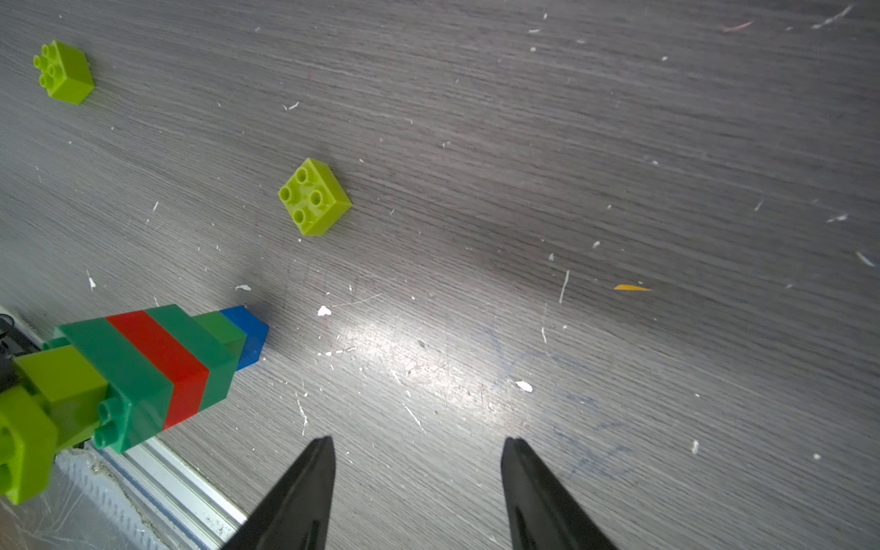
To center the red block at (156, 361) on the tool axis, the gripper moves 14.9 cm left and 2.6 cm down.
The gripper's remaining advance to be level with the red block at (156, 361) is 6.9 cm.
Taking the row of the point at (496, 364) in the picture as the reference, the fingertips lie below it.
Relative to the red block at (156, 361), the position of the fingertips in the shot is lower.
